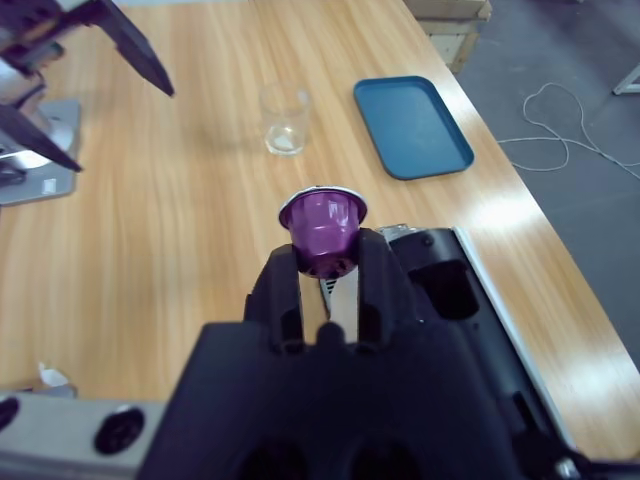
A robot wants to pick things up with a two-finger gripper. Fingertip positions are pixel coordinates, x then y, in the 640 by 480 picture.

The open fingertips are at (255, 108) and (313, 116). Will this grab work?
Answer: Yes

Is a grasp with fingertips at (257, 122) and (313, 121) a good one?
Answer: Yes

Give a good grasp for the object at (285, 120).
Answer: [[255, 110], [314, 113]]

